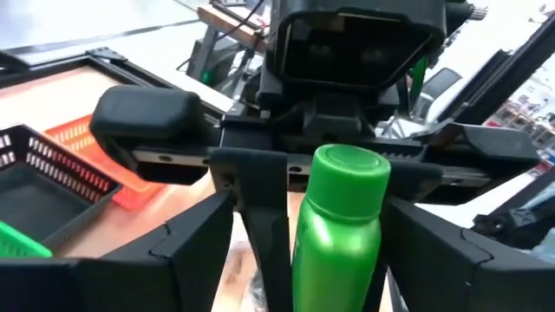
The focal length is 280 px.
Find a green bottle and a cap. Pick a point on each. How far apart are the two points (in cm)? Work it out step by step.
Green bottle: pixel (338, 242), depth ~ 7.2 cm
Cap: pixel (349, 173), depth ~ 7.0 cm
Difference in the image plane ~ 1.8 cm
Depth difference = 7.2 - 7.0 = 0.2 cm
Straight-line distance = sqrt(difference in the image plane**2 + depth difference**2) = sqrt(1.8**2 + 0.2**2) = 1.8 cm
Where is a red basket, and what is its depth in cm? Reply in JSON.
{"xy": [72, 134], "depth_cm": 39.7}
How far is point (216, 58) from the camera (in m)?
1.91
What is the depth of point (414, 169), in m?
0.11
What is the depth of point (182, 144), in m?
0.12
